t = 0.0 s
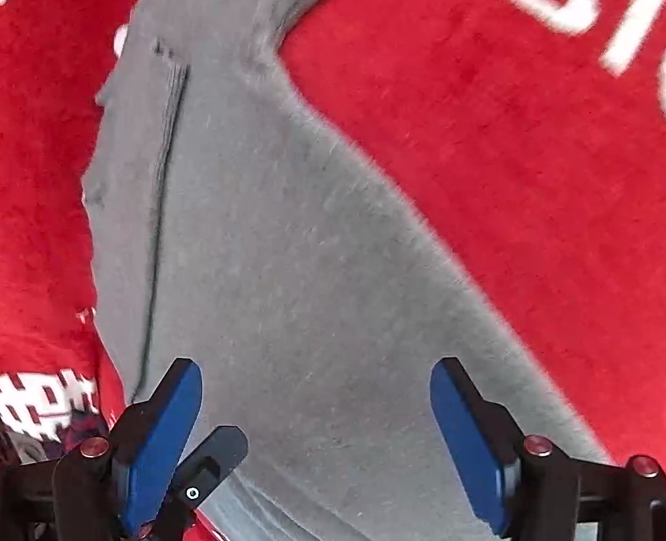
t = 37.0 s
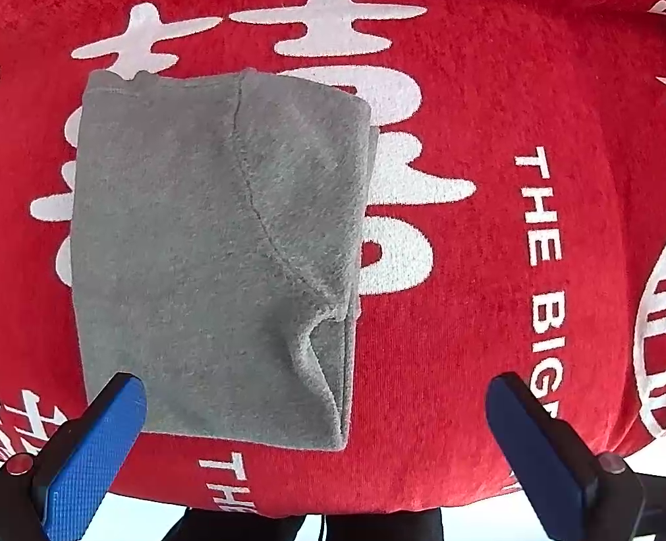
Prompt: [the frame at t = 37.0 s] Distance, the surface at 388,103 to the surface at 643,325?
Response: It comes to 326mm.

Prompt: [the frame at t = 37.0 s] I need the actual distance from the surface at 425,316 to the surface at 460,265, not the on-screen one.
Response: It comes to 48mm.

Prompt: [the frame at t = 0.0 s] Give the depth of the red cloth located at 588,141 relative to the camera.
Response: The depth is 93mm.

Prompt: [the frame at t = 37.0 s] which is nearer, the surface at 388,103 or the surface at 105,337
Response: The surface at 105,337 is nearer.

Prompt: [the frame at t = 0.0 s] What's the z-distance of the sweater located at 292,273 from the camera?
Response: 170mm from the camera.

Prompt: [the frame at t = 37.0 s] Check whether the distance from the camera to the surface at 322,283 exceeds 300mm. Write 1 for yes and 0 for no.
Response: 0

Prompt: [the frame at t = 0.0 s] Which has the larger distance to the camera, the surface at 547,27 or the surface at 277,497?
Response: The surface at 277,497, by depth.

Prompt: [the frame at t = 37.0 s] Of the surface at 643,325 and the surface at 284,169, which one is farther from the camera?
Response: The farther one is the surface at 643,325.

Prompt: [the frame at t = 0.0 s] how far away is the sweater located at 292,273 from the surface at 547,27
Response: Estimated: 134mm.

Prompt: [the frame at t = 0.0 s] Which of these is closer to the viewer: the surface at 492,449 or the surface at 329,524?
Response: That's the surface at 492,449.

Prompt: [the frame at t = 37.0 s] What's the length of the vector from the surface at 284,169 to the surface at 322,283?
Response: Estimated: 77mm.

